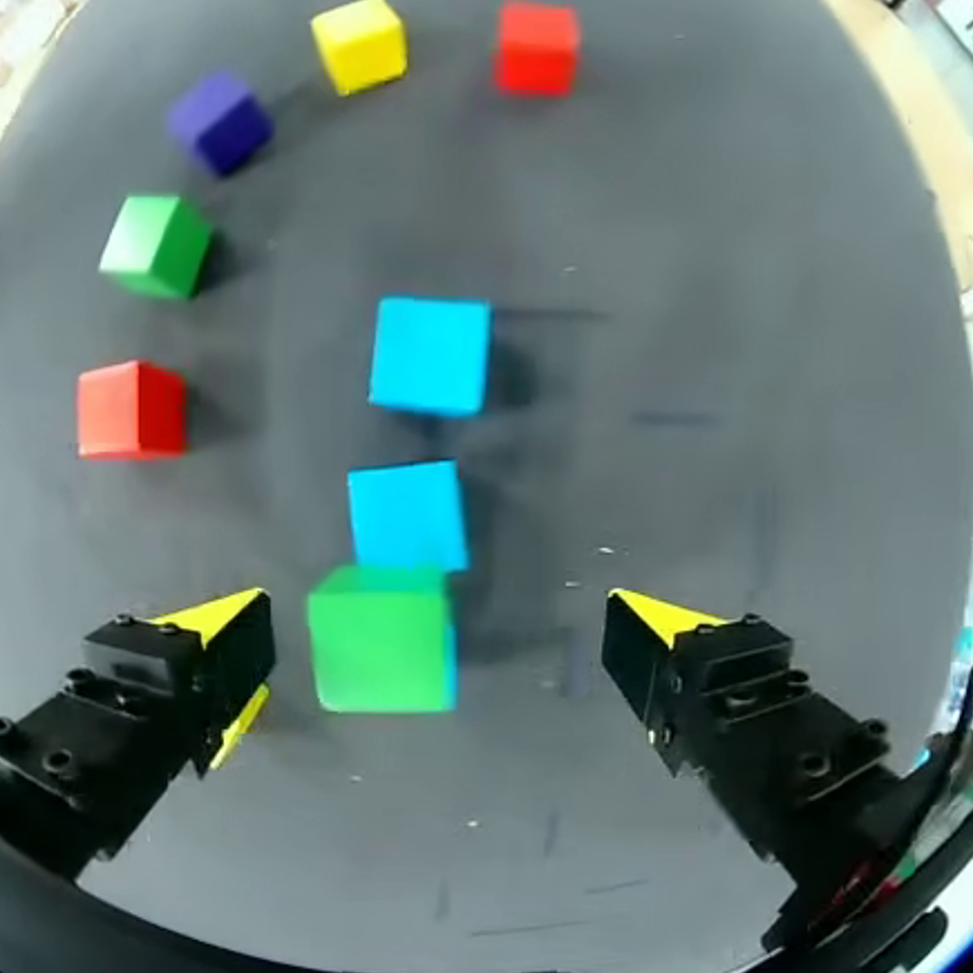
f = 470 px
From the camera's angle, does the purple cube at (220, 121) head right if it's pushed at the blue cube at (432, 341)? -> yes
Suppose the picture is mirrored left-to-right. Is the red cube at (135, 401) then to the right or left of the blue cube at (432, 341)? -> right
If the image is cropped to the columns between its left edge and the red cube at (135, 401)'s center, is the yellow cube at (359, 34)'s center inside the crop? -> no
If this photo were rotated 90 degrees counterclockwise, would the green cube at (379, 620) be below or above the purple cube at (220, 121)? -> above
